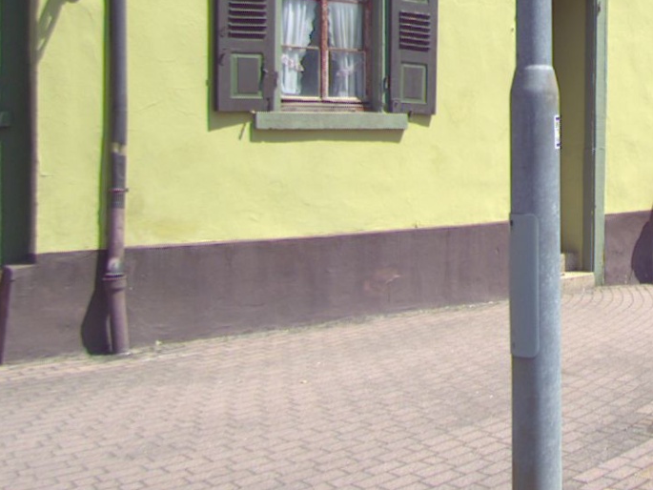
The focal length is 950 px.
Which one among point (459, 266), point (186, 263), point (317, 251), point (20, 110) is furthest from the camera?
point (459, 266)

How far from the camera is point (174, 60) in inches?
288

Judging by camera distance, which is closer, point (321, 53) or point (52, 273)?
point (52, 273)

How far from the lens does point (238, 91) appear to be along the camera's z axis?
7.45 metres

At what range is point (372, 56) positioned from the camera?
824 cm

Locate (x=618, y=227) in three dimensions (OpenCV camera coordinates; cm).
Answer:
(304, -14, 964)

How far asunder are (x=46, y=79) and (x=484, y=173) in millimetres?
3820

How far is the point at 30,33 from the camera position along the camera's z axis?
6.92 m

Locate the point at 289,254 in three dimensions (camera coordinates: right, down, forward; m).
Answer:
(-0.26, 0.07, 7.83)

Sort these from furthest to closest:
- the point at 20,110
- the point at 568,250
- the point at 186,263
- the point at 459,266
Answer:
the point at 568,250
the point at 459,266
the point at 186,263
the point at 20,110

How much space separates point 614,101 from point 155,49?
4758 mm

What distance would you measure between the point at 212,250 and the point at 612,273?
14.3ft

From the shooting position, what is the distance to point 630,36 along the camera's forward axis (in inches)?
375

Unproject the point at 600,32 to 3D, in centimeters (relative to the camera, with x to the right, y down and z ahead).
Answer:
(277, -209, 929)

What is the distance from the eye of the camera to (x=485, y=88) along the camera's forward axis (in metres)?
8.67

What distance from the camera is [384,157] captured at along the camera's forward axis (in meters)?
8.23

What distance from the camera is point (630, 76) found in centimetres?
958

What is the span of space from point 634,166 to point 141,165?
17.0 ft

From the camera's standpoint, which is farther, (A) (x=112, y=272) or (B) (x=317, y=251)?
(B) (x=317, y=251)

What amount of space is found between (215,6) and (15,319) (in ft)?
8.19

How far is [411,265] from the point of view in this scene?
8376 mm

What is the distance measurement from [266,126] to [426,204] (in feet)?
5.46
